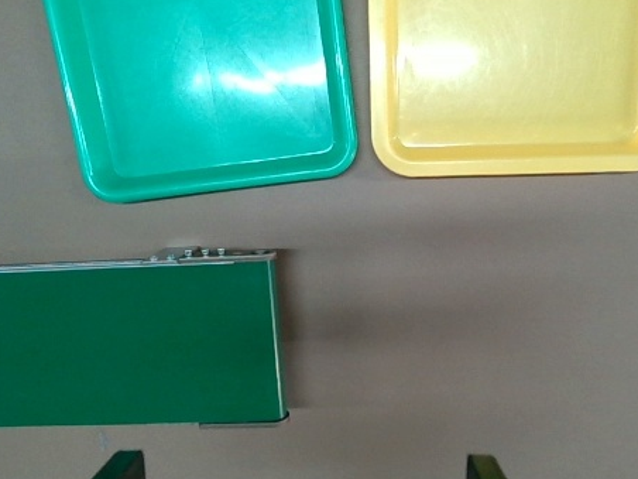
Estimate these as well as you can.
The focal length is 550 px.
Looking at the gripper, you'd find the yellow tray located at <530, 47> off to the right in this shot.
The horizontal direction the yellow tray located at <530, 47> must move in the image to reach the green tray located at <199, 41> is left.
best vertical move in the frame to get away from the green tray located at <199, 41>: down
